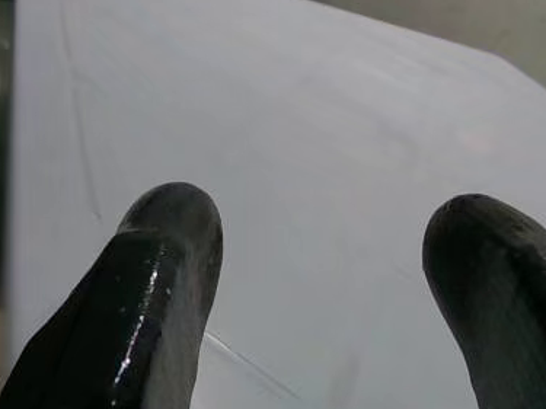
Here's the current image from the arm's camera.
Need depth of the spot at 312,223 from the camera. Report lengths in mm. About 312 millimetres.
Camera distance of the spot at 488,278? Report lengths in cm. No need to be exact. About 8 centimetres.
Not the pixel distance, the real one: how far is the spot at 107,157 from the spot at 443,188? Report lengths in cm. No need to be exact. About 24 centimetres.
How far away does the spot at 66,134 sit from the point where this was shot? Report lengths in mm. About 297 millimetres.
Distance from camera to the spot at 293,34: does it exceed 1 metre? No.
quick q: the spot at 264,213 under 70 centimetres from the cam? Yes.
